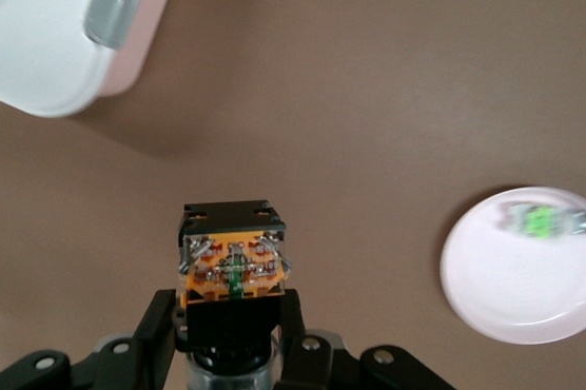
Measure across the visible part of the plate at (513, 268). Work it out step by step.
Real size ≈ 18.2 cm
Opposite edges: (513, 190), (513, 343)
Apparent size = 343 - 190 = 153 px
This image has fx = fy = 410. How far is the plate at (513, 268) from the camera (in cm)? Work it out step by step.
Depth = focal length · real size / apparent size = 410 · 18.2 / 153 = 48.8 cm
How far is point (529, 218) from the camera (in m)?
0.442
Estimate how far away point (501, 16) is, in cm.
44.9
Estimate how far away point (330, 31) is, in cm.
47.6
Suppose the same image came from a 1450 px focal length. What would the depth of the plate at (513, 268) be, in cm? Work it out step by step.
Depth = focal length · real size / apparent size = 1450 · 18.2 / 153 = 172.5 cm
